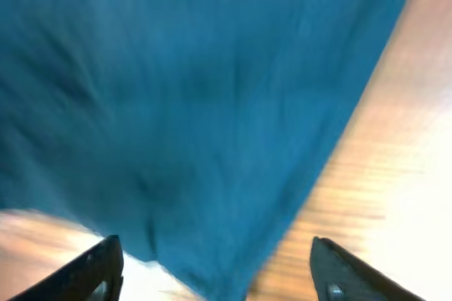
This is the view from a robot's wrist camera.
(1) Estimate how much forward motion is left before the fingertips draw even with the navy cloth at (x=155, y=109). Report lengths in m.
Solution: Approximately 0.109 m.
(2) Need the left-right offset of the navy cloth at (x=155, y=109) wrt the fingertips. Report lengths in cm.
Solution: Close to 4.7 cm to the left.
